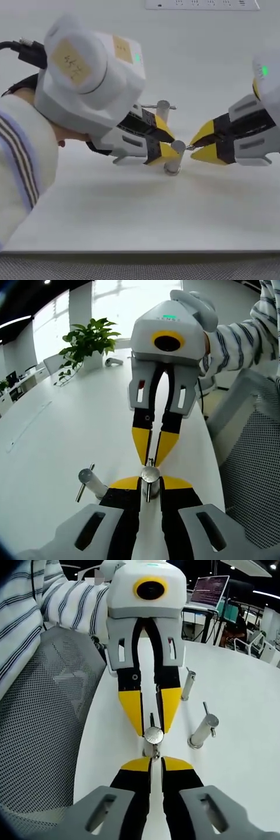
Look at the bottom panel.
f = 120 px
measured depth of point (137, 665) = 0.119 metres
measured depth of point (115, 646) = 0.114 metres
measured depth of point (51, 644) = 0.188 metres
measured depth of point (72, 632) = 0.237 metres
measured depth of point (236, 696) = 0.247 metres
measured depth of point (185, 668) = 0.321 metres
